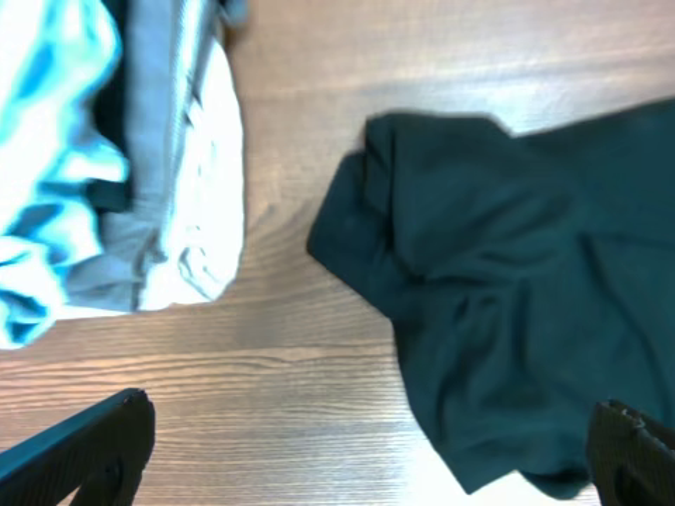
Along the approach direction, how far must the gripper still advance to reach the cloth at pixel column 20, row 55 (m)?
0.166 metres

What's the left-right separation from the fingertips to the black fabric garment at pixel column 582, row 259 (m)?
right: 0.171 metres

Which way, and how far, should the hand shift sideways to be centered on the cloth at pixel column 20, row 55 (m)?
left: 0.169 metres

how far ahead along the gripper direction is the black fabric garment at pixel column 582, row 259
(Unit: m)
0.261 metres

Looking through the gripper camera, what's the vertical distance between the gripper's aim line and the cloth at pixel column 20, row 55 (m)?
up: 0.062 metres

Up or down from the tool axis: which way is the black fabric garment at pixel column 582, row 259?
down

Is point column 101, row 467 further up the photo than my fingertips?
no

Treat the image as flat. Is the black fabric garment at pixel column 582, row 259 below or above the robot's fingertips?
above

